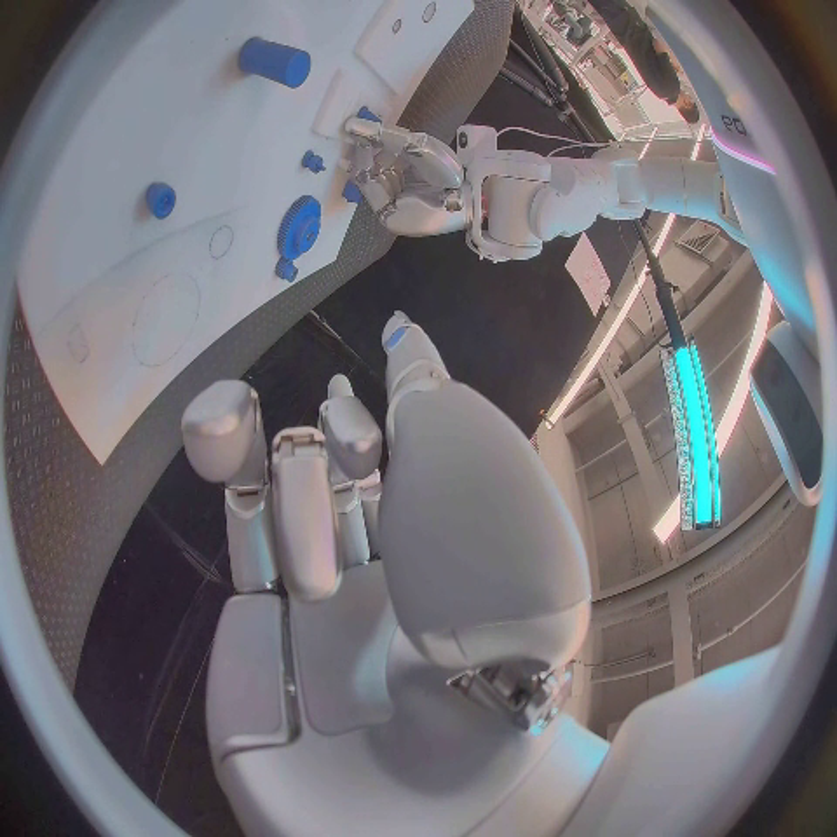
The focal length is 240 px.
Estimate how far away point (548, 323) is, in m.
1.034
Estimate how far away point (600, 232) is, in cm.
87.5
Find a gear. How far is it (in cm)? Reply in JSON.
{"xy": [297, 229], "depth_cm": 19.1}
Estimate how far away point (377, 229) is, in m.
0.476
